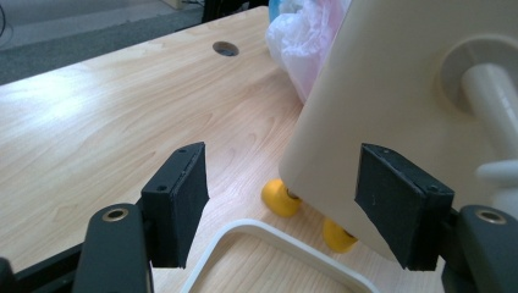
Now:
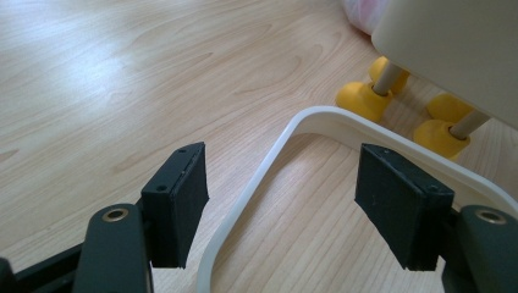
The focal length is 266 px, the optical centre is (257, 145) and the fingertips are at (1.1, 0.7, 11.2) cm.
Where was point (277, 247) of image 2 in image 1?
out of view
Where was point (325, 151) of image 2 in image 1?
[247, 250]
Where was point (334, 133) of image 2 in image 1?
[254, 233]
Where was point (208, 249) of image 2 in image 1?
out of view
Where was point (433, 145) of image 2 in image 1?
[333, 240]
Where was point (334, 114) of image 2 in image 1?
[251, 226]
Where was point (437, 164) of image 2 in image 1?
[328, 266]
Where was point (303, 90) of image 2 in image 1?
[234, 187]
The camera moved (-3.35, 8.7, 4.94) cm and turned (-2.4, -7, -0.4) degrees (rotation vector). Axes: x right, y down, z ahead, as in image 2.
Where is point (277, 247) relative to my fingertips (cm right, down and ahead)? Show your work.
Same point in image 1: out of view, so can't triangulate
Estimated depth: about 16.3 cm
Right of the camera = (x - centre x) * depth / focal length = (277 - 257) * 16.3 / 266 = 1.2 cm
Down from the camera = (y - centre y) * depth / focal length = (247 - 145) * 16.3 / 266 = 6.3 cm
Offset = (right, down, depth) - fingertips = (1.2, 6.3, 16.3) - (1.1, 0.7, 11.2) = (0.1, 5.6, 5.1) cm
Would the fingertips close on that exact spot? no
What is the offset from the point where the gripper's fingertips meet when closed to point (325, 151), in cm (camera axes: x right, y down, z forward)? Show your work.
Same point in image 1: (247, 250)
Lens distortion: small
Corrected for the turn = (247, 250) rotated by (2.4, 7, 0.4) degrees = (279, 238)
Disparity in y = 238 - 151 = 87 px
Pixels from centre = 238 - 145 = 93 px
Depth = (focal length * move down - pixels from centre * move ahead) / disparity = (266 * 8.7 - 93 * 4.94) / 87 = (2314.2 - 459.42) / 87 = 1854.78 / 87 = 21.3 cm
Right of the camera = (x - centre x) * depth / focal length = (325 - 257) * 21.3 / 266 = 5.4 cm
Down from the camera = (y - centre y) * depth / focal length = (151 - 145) * 21.3 / 266 = 0.5 cm
Offset = (right, down, depth) - fingertips = (5.4, 0.5, 21.3) - (1.1, 0.7, 11.2) = (4.3, -0.2, 10.1) cm
Would the fingertips close on that exact spot? no
